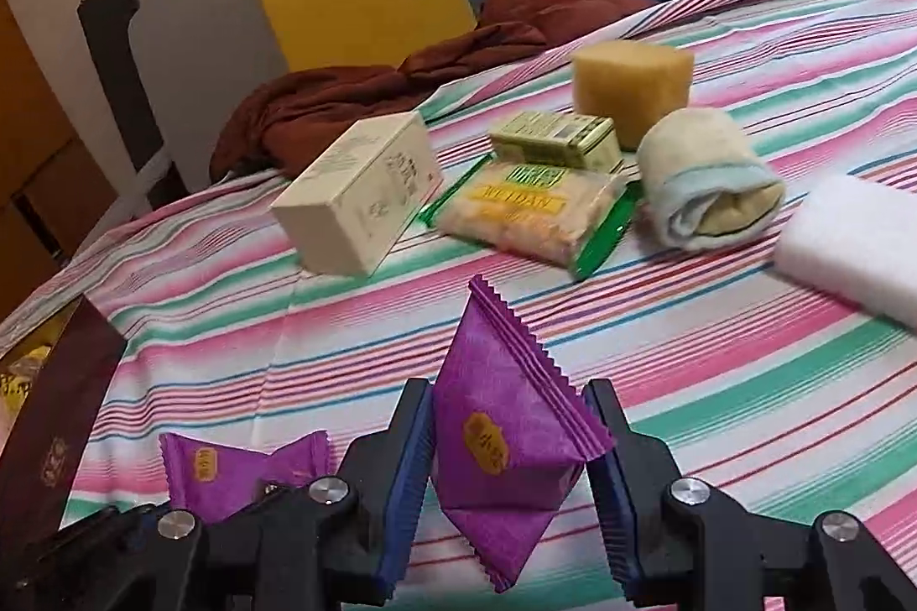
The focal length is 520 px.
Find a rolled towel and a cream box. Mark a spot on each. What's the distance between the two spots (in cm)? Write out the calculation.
Rolled towel: pixel (708, 190), depth ≈ 18.8 cm
Cream box: pixel (360, 198), depth ≈ 26.7 cm
Difference in the image plane ≈ 15.6 cm
Depth difference = 26.7 - 18.8 = 7.9 cm
Distance = sqrt(difference in the image plane^2 + depth difference^2) = sqrt(15.6^2 + 7.9^2) = 17.5 cm
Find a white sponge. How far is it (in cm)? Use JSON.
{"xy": [905, 265], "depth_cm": 14.1}
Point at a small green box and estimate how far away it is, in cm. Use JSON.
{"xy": [557, 139], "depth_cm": 26.7}
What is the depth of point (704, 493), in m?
0.07
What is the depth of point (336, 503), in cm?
7.3
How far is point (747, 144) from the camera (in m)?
0.20
